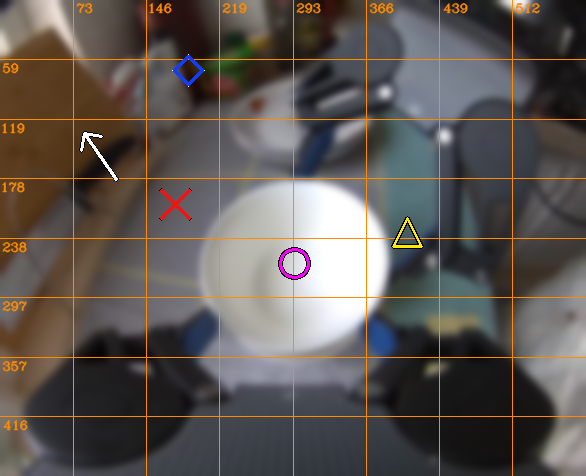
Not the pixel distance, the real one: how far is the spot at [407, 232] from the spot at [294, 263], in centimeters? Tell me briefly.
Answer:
Approximately 13.8 cm.
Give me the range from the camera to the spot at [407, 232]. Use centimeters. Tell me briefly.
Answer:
About 25.4 cm.
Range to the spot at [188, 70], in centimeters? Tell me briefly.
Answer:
The spot at [188, 70] sits about 40.4 cm away.
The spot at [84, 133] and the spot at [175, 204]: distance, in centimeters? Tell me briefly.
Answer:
They're about 17.1 cm apart.
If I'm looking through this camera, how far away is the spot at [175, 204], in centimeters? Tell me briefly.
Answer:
Maybe 31.4 cm.
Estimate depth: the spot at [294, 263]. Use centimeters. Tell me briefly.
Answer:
Depth: 17.7 cm.
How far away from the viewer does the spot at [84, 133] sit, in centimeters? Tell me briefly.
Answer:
Close to 26.2 cm.
